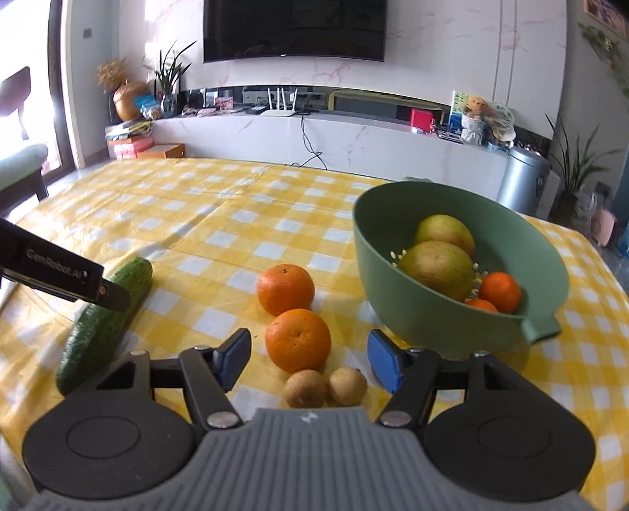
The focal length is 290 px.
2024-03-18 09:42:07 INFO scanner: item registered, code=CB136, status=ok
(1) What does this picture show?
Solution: A robot gripper is in front of a table with a yellow and white checked cloth, holding a cucumber, orange fruits, two small brown round items and a green bowl of fruit, with a TV on the wall behind.
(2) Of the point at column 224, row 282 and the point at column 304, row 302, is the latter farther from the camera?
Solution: No
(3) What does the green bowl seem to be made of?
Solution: It seems to be made of plastic.
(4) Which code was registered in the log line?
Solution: CB136
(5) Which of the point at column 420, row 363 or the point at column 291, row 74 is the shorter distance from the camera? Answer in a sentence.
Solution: The closer one is the point at column 420, row 363.
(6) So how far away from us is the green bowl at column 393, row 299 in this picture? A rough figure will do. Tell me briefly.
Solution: Approximately 0.19 metres.
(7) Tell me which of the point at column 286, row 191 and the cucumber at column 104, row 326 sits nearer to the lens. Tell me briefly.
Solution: The cucumber at column 104, row 326, I think.
